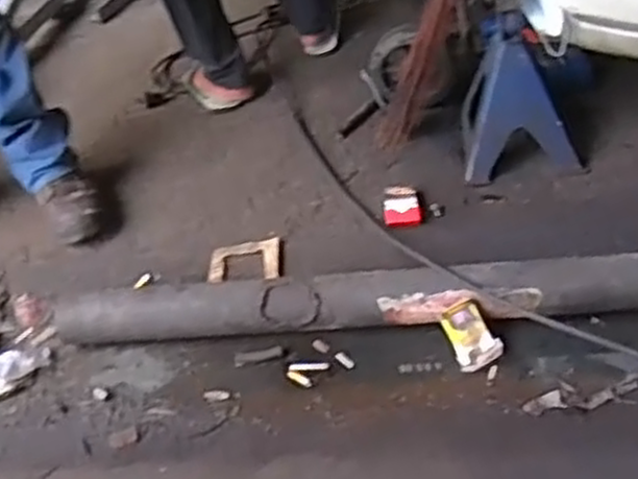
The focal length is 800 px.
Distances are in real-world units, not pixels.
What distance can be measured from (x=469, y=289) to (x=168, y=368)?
0.511 meters

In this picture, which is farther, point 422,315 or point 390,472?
point 422,315

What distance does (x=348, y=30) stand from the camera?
2350 millimetres

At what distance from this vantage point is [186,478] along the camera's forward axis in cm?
112.7

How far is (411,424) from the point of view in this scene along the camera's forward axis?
1133mm

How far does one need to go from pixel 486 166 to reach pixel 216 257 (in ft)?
1.766

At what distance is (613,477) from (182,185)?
102.2 centimetres

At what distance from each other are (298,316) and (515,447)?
0.399 m

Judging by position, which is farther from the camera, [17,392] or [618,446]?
[17,392]

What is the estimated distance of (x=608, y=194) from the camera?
64.29 inches

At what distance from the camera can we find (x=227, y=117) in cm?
190.7

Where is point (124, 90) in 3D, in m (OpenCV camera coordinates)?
(-0.492, -0.383, 2.050)

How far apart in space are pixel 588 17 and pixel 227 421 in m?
0.892

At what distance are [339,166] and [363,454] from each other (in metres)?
0.689

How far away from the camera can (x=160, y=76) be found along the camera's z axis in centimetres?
209.8

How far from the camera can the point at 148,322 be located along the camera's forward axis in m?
1.364

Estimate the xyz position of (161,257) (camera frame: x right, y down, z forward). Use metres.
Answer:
(-0.289, 0.029, 1.517)

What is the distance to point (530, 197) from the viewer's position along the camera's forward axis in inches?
57.86

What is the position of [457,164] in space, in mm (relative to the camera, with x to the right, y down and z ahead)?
(274, -149, 1566)

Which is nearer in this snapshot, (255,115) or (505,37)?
(505,37)

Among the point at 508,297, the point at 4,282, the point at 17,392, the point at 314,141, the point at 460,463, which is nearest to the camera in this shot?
the point at 460,463

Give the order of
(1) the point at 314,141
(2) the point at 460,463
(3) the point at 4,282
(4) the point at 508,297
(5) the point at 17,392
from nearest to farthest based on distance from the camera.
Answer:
(2) the point at 460,463, (4) the point at 508,297, (5) the point at 17,392, (3) the point at 4,282, (1) the point at 314,141

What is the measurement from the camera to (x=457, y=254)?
1.420m
